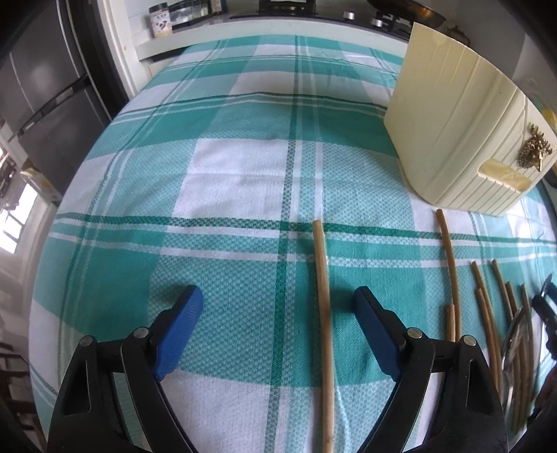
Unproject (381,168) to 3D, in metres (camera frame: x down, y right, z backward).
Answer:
(-0.052, 0.087, -0.159)

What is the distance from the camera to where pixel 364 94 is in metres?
0.221

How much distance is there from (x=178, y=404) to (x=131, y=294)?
0.075 m

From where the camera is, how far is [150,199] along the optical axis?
0.478 feet

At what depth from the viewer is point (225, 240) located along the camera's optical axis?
0.427 feet

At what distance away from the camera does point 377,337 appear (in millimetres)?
77

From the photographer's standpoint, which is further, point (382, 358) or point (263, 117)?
point (263, 117)

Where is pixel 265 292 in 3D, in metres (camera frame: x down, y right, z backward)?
(0.034, -0.006, -0.116)

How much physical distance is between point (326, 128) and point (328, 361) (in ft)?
0.612

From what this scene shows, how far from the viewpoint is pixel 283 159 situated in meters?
0.161

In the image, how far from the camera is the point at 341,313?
11.1 cm

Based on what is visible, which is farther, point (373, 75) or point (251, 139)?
point (373, 75)

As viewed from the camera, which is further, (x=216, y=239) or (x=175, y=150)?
(x=175, y=150)

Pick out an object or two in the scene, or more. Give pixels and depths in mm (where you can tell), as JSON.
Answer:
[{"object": "single bamboo chopstick", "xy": [321, 307], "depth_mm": 110}, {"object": "grey fridge", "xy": [45, 87]}]

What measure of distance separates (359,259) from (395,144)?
0.124 m

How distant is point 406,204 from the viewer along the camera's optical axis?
0.144m

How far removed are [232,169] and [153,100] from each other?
212mm

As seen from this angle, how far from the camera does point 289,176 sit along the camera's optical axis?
0.502ft
